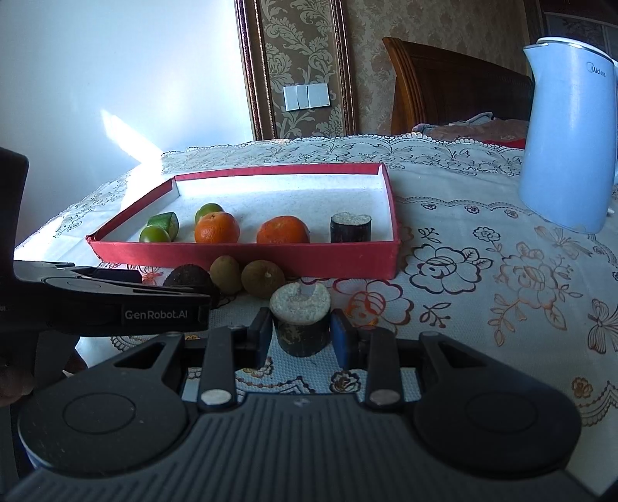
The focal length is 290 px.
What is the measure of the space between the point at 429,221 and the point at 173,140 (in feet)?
2.913

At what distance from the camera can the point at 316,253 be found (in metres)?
0.205

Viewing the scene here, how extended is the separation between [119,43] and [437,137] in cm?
117.4

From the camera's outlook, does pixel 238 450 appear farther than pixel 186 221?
No

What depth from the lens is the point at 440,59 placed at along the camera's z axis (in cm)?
105.7

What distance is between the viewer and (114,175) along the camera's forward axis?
82.6 centimetres

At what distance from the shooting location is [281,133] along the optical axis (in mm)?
949

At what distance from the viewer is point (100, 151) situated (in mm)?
767

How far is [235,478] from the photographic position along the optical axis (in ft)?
0.113

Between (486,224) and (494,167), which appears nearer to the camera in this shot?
(486,224)

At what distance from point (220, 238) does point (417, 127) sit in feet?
3.487

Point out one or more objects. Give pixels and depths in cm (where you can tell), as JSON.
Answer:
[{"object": "red tray", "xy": [247, 256], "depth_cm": 21.7}, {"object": "pale blue electric kettle", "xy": [567, 134]}, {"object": "lace tablecloth", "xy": [502, 278]}]

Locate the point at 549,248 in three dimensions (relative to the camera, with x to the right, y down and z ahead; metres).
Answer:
(0.245, 0.004, 0.205)

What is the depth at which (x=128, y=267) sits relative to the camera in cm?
26.5

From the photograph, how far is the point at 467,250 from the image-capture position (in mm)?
224

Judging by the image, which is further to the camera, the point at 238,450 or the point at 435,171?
the point at 435,171

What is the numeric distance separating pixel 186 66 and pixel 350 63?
0.604 metres

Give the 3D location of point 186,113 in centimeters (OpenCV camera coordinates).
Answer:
(-38.6, -44.2, 84.2)
